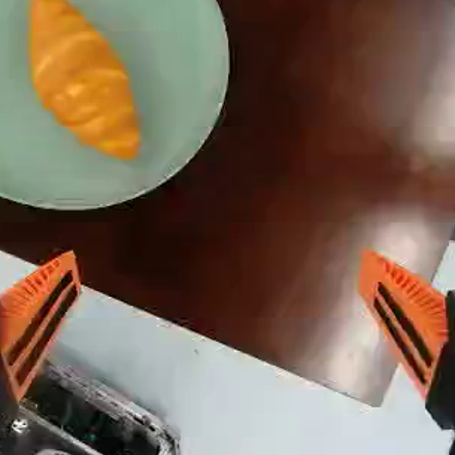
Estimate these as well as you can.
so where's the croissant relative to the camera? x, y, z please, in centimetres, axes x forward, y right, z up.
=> 25.9, -10.1, 8.0
